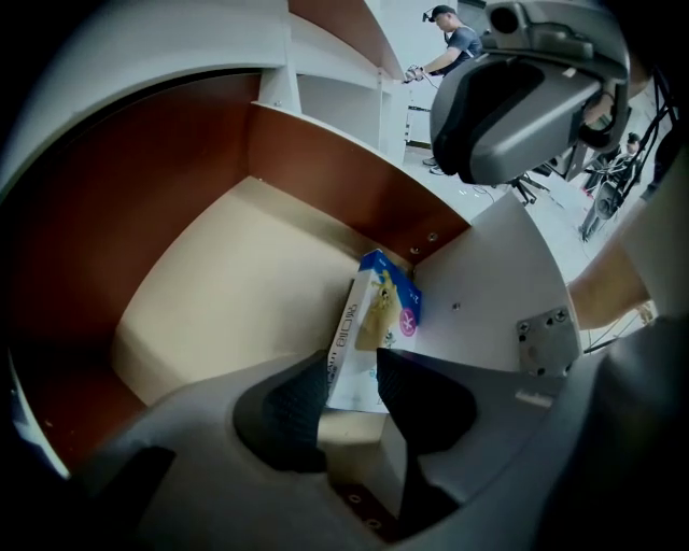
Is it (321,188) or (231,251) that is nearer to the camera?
(231,251)

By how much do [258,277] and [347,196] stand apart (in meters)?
0.133

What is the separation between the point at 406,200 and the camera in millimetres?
162

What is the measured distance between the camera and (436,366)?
60mm

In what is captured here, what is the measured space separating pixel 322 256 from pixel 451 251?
153 millimetres

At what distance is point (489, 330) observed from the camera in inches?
3.63

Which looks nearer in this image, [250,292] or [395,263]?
[250,292]

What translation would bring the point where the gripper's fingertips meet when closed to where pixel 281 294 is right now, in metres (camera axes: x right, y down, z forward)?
(-0.073, -0.034, 0.039)

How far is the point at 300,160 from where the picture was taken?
0.519 ft

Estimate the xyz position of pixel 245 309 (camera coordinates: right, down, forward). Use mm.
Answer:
(-92, 32, 130)

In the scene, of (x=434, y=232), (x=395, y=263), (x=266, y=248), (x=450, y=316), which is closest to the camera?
(x=450, y=316)

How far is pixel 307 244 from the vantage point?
182 mm

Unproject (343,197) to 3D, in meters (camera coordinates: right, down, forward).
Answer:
(-0.006, -0.092, 0.184)

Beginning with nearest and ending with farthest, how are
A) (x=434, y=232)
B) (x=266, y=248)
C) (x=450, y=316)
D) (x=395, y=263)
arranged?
(x=450, y=316) → (x=266, y=248) → (x=434, y=232) → (x=395, y=263)

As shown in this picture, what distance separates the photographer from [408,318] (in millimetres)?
161

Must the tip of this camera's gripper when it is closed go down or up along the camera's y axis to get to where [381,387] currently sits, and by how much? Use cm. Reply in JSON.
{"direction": "down", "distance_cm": 2.3}

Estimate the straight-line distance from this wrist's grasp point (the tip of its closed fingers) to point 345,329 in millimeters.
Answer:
18

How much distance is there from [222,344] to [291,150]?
0.206 m

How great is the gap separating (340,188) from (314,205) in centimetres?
4.7

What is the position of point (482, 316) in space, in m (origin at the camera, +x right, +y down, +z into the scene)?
(0.104, 0.033, 0.103)

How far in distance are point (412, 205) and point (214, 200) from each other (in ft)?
0.761

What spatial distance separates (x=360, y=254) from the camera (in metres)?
0.208

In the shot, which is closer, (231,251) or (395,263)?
(231,251)

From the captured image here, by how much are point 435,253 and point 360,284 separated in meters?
0.134

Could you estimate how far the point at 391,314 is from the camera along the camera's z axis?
144 mm

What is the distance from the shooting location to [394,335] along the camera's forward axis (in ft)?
0.468

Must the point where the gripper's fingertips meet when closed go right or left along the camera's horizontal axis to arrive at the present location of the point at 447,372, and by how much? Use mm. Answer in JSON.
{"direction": "right", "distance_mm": 31}
